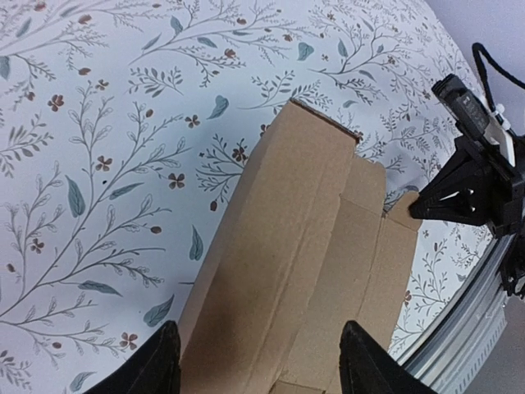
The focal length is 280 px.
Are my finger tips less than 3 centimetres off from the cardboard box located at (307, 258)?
no
